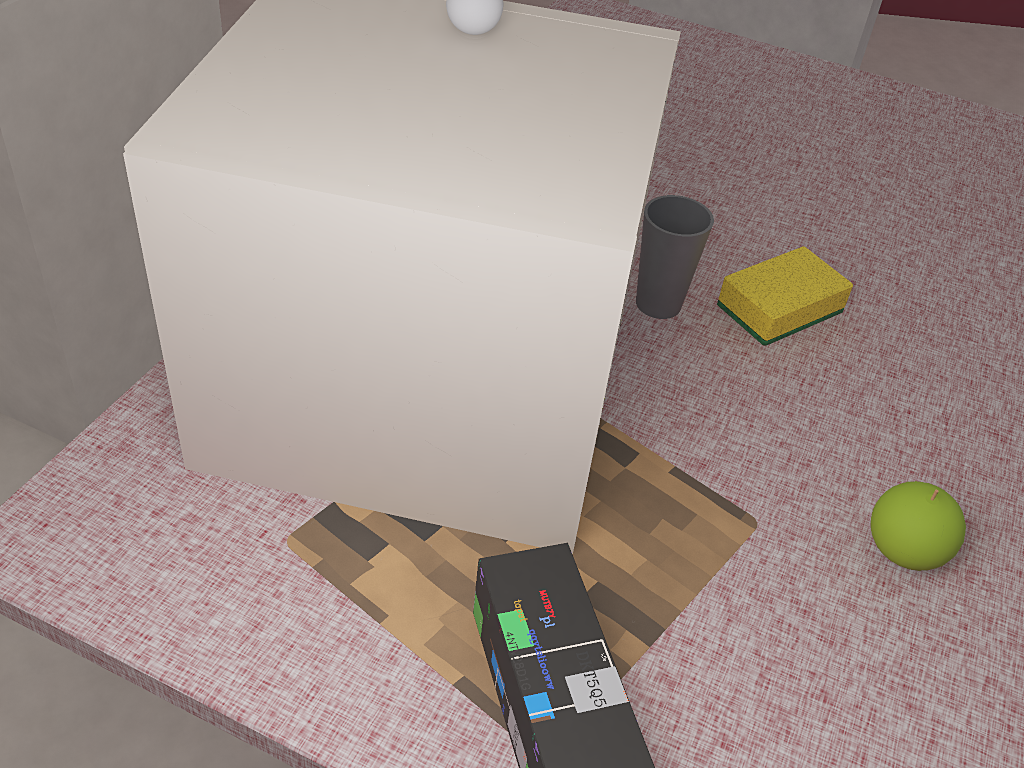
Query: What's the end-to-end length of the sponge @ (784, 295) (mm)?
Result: 117
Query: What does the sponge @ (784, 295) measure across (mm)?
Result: 80
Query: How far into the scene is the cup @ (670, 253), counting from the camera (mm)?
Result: 989
